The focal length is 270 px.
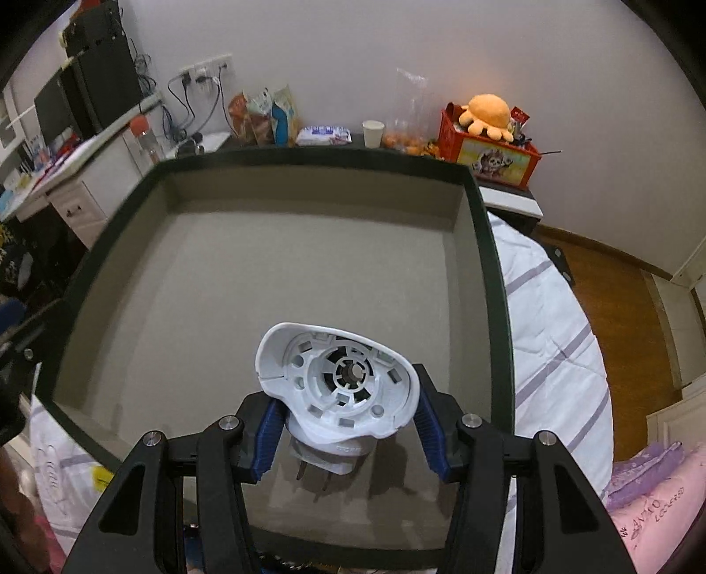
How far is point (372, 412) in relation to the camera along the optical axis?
9.3 cm

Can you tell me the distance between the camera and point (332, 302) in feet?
0.584

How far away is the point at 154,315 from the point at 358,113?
38.78 inches

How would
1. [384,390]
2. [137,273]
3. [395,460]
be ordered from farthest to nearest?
[137,273]
[395,460]
[384,390]

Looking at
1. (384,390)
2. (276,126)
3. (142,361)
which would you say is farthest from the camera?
(276,126)

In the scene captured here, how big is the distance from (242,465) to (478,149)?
0.923 m

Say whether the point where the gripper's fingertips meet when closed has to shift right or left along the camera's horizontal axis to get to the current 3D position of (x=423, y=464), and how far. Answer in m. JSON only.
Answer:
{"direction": "right", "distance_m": 0.041}

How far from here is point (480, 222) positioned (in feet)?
0.484

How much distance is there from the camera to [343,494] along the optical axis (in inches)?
4.70

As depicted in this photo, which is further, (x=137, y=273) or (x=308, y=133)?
(x=308, y=133)

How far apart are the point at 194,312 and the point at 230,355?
4.7 cm

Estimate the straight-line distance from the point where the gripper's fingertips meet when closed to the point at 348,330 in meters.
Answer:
0.044

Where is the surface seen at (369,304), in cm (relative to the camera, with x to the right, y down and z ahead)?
(1.4, 0.1, 17.7)

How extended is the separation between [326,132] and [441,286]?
924 millimetres

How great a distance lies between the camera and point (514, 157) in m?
0.668

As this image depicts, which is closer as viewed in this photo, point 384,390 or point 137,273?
point 384,390

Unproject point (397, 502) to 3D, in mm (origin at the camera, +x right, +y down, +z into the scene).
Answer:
(27, 107, 116)

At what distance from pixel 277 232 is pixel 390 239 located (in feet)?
0.294

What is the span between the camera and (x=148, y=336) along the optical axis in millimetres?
164

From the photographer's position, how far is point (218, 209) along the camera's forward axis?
22.4cm

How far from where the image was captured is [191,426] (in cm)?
13.5

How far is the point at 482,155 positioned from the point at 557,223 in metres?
0.814

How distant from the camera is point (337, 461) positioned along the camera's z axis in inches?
3.98

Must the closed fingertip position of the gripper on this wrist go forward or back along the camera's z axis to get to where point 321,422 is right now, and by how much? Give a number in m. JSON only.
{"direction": "back", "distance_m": 0.035}

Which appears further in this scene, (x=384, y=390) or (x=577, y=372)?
(x=577, y=372)

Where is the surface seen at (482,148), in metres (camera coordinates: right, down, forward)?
(0.420, -0.482, 0.674)

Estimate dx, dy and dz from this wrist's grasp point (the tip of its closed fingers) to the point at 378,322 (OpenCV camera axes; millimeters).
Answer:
(18, -24, 41)
